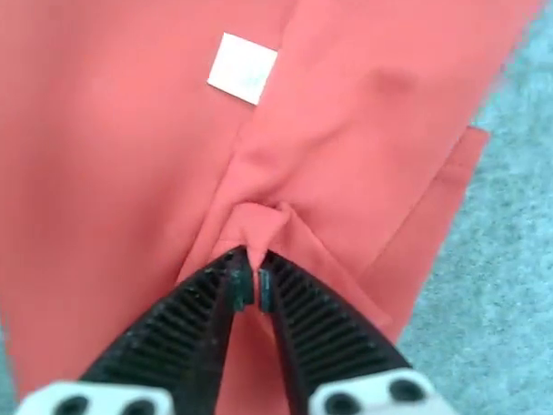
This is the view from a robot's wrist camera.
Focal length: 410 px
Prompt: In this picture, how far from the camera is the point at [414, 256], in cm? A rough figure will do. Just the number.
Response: 15

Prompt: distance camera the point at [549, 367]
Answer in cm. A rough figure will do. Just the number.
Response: 18

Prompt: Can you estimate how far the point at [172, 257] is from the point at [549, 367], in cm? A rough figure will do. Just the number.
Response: 17

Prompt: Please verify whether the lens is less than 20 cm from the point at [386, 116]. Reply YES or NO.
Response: YES

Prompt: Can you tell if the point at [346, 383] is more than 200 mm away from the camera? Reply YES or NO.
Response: NO

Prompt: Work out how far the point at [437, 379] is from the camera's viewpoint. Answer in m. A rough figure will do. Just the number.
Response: 0.18

